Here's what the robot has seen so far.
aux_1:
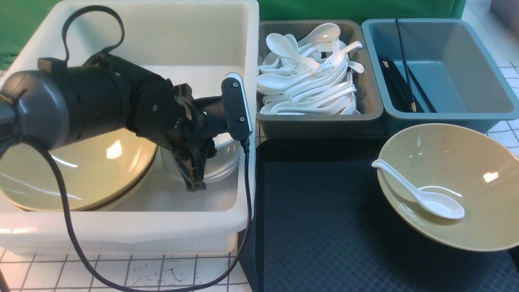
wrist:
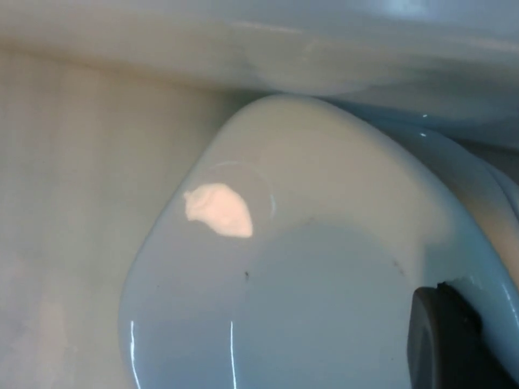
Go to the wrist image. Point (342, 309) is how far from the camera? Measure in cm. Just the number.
16.3
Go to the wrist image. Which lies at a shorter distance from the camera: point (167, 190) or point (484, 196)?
point (484, 196)
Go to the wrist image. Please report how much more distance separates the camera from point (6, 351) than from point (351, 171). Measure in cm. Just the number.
16.2
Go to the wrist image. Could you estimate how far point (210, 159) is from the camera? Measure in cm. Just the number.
17.8
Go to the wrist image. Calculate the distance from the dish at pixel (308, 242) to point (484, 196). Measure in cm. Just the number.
6.5
